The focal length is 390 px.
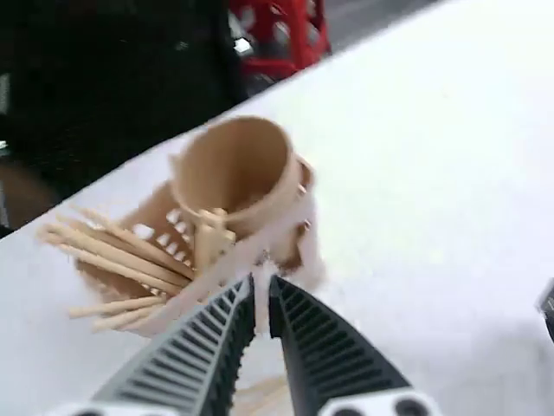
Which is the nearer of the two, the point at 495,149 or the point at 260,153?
the point at 260,153

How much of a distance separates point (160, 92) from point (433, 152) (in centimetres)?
51.8

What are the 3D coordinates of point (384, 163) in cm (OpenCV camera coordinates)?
(12.0, -5.1, 43.8)

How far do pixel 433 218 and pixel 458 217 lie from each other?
0.92 inches

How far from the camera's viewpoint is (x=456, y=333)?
332mm

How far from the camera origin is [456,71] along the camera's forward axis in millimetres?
494

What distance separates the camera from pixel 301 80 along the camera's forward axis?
0.534 metres

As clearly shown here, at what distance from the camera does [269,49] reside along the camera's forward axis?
1.698 m

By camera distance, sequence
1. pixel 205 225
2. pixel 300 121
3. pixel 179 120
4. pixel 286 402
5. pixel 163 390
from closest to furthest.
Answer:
pixel 163 390
pixel 205 225
pixel 286 402
pixel 300 121
pixel 179 120

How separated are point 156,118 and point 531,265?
668 millimetres

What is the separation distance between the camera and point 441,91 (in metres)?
0.480

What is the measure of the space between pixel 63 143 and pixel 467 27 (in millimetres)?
702

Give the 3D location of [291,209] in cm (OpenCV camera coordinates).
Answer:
(0.8, 0.0, 23.8)

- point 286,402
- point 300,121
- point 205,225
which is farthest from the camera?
point 300,121

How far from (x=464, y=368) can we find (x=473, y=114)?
28.3 centimetres

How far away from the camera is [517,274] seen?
0.350 metres

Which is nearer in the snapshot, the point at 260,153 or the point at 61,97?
the point at 260,153

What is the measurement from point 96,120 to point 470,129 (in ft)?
2.031

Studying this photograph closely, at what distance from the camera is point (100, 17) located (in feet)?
1.806

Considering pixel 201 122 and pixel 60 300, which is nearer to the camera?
pixel 60 300

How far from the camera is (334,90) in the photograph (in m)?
0.512

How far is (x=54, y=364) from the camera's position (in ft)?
1.248

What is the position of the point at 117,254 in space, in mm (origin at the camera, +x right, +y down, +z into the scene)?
(-99, 28, 242)
